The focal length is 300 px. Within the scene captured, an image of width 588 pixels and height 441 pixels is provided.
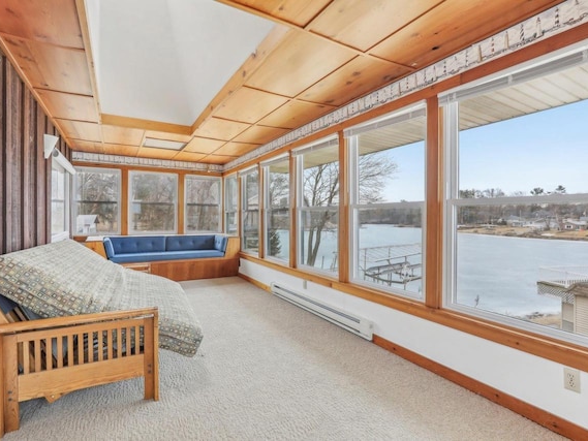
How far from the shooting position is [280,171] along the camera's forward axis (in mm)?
4789

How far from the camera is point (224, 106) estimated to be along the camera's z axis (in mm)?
3167

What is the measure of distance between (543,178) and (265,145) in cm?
376

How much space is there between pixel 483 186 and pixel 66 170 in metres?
5.55

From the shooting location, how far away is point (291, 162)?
166 inches

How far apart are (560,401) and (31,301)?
298 centimetres

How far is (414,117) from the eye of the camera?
2.51 m

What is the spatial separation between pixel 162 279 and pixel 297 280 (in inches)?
65.3

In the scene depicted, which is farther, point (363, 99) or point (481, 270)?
point (363, 99)

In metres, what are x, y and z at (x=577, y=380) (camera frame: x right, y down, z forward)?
(1.50, 0.85, 1.60)

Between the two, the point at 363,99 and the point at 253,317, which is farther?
the point at 253,317

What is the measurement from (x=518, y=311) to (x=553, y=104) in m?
1.30

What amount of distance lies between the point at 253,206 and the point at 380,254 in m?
3.10

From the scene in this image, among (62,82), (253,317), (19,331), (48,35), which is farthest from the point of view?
(253,317)

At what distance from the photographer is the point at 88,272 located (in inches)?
95.8

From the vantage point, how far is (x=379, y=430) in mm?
1669

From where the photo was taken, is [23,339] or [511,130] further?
[511,130]

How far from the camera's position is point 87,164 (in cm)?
560

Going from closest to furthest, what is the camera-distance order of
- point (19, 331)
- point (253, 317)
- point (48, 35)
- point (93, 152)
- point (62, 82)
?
point (19, 331)
point (48, 35)
point (62, 82)
point (253, 317)
point (93, 152)

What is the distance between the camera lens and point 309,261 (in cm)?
407

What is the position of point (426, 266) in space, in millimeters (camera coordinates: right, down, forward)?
(1057, 371, 2422)

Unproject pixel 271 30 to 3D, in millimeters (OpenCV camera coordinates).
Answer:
(-157, -1317, 2102)

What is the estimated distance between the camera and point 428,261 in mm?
2401
